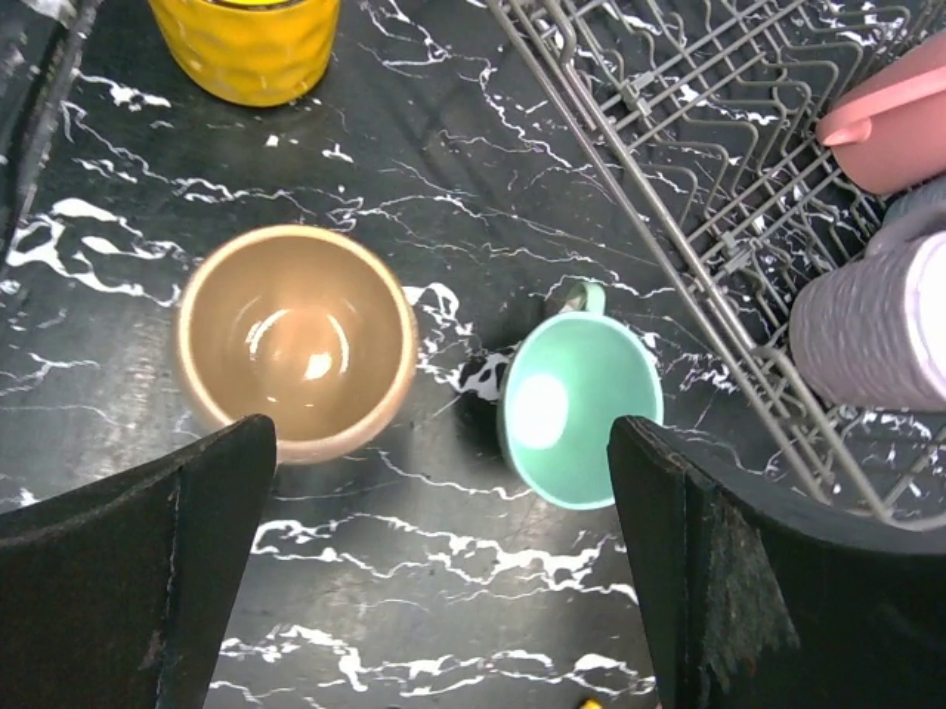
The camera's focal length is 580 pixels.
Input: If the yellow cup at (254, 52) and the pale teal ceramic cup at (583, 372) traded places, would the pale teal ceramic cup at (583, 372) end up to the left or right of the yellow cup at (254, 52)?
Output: left
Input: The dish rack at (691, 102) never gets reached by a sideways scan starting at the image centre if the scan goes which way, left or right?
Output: left
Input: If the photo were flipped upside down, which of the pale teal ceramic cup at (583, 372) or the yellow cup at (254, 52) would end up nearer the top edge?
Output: the pale teal ceramic cup
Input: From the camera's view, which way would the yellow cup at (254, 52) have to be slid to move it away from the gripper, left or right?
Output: left
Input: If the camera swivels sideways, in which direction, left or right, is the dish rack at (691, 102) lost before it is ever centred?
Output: left
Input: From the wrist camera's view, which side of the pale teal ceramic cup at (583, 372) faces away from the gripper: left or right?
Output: right
